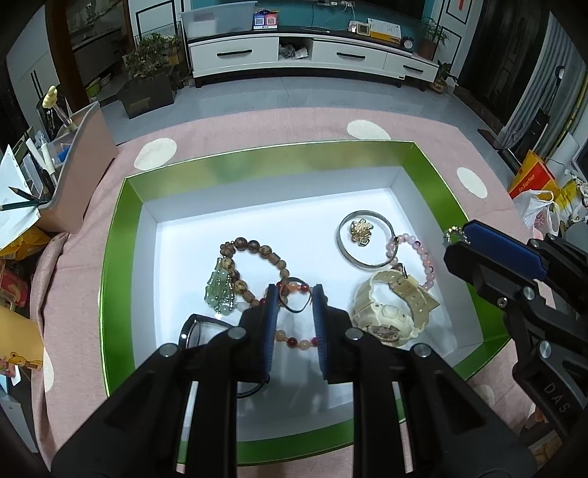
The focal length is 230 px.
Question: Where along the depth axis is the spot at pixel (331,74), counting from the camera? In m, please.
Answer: Roughly 1.435 meters

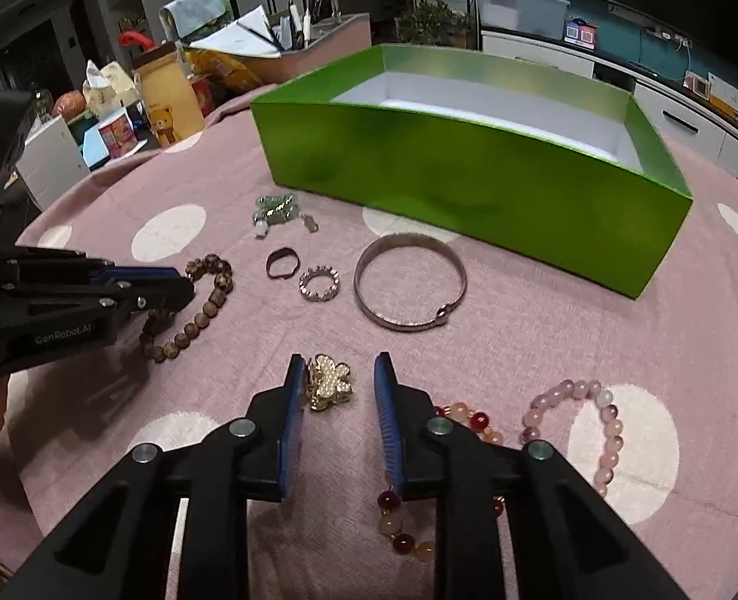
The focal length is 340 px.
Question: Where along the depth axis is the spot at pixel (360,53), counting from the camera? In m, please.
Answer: Roughly 0.273 meters

